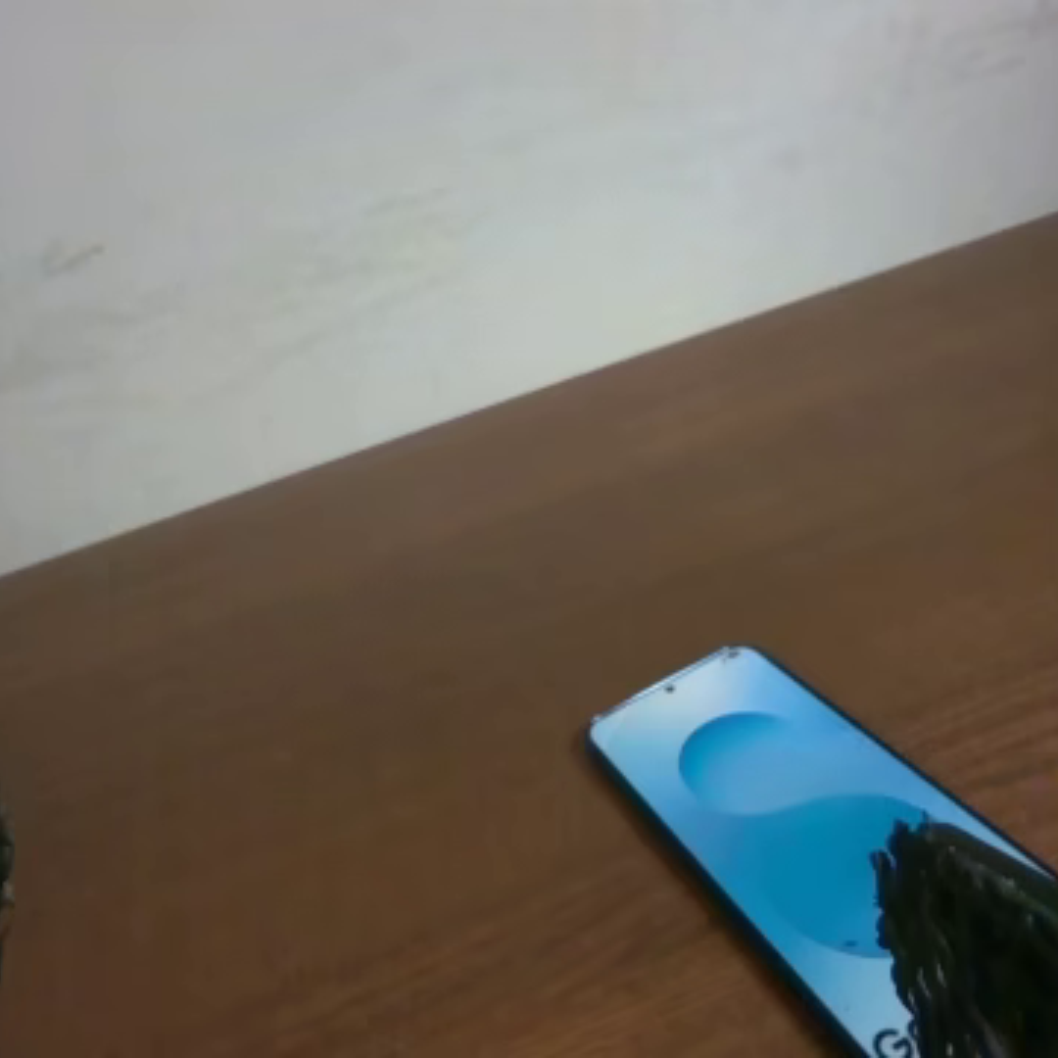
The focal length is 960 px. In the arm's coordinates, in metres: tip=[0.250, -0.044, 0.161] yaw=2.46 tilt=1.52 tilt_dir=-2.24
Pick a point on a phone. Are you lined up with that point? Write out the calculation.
Phone: at (765, 780)
Spot straight below the gripper: below the image
Gap right in the image ≈ 0.057 m
Gap up in the image ≈ 0.163 m
Image right, in the arm's axes = (cos(yaw), sin(yaw)) = (cos(2.46), sin(2.46)) = (-0.777, 0.630)
Image up, in the arm's axes = (-sin(yaw), cos(yaw)) = (-0.630, -0.777)
Move = gap right · image right + gap up · image up = 0.057 · (-0.777, 0.630) + 0.163 · (-0.630, -0.777) = (-0.147, -0.091) m
New position = tip + move = (0.250, -0.044) + (-0.147, -0.091) = (0.103, -0.135) m
Length of the move = √((-0.147)² + (-0.091)²) = 0.173 m
Lined up (within 0.02 m)? 0.173 ≥ 0.02, so no
